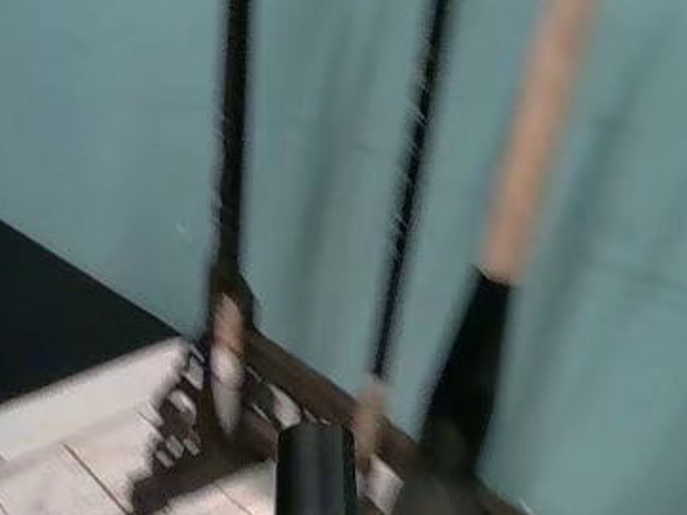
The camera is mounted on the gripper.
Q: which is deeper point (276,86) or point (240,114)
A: point (276,86)
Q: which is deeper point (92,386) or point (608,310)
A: point (92,386)
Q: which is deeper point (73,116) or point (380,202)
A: point (73,116)
